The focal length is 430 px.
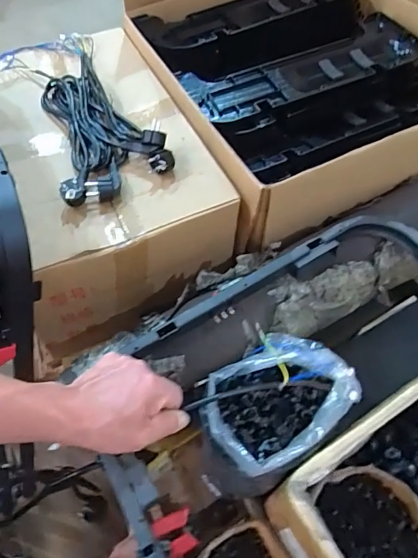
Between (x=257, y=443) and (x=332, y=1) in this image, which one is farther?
(x=332, y=1)

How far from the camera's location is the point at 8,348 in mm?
584

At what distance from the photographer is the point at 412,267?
681 millimetres

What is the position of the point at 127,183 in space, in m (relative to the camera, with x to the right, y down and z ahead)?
(-0.125, -0.148, 0.631)

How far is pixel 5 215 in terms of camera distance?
0.484 metres

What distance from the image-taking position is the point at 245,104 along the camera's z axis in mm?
732

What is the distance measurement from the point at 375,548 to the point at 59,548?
88.7 cm

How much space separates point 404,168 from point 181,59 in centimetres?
44.3

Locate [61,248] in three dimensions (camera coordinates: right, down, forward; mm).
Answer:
(-197, -44, 553)

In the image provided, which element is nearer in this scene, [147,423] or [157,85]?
[147,423]

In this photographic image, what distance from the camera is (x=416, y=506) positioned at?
0.591m

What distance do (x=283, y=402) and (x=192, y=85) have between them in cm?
55.9

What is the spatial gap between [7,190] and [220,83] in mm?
471

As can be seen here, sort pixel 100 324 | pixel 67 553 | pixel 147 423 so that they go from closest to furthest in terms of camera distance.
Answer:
pixel 147 423 < pixel 100 324 < pixel 67 553

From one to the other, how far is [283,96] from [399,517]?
63.2cm

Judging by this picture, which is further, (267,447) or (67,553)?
(67,553)

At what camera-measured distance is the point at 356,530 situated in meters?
0.602

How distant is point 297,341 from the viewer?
0.593 m

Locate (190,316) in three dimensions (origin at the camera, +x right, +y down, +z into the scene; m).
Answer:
(-0.026, 0.043, 0.556)

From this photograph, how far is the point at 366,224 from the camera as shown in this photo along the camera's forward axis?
0.633 meters

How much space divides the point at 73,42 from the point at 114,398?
71.4 centimetres

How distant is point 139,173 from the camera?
2.088ft

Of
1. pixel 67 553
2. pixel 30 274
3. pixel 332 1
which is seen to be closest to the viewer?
pixel 30 274
